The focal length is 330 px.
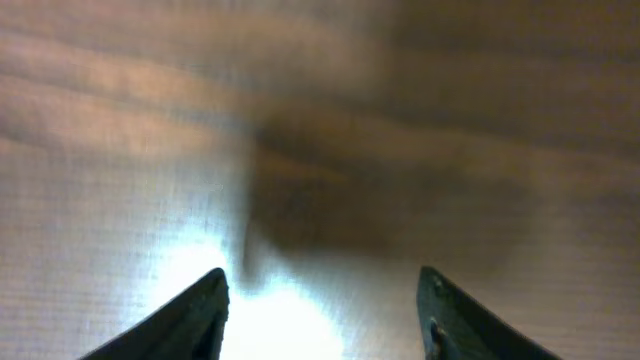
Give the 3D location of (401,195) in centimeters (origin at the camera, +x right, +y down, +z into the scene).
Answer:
(2.9, 0.6, 11.0)

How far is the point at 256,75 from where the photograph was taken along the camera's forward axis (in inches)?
4.13

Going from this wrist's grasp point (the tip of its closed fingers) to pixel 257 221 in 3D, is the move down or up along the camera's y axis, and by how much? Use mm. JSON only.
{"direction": "up", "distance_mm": 20}

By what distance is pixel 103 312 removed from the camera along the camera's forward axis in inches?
4.39

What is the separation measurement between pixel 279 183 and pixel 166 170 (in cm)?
3.8

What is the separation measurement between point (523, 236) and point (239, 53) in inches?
4.54

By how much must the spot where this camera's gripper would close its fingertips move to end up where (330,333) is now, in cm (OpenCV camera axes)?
(0.5, 2.0, 2.0)

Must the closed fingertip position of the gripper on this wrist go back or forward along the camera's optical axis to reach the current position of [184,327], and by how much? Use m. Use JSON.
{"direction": "back", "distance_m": 0.024}

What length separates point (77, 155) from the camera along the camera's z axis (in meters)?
0.106

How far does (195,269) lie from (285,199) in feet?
0.129

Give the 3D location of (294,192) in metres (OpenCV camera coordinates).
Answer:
(-0.008, 0.005, 0.109)

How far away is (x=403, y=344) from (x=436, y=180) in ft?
0.197

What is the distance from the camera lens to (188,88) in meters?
0.105

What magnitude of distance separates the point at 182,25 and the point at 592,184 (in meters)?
0.148

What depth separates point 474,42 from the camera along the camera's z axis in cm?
10.6

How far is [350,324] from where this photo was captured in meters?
0.115

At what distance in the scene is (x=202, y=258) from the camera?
0.110m

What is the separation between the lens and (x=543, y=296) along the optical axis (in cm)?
11.6

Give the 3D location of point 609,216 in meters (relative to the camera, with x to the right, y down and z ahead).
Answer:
(0.103, 0.013, 0.113)

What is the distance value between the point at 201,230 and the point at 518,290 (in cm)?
11.4

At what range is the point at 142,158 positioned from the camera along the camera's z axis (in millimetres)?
107

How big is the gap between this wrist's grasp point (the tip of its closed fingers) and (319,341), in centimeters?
3.1
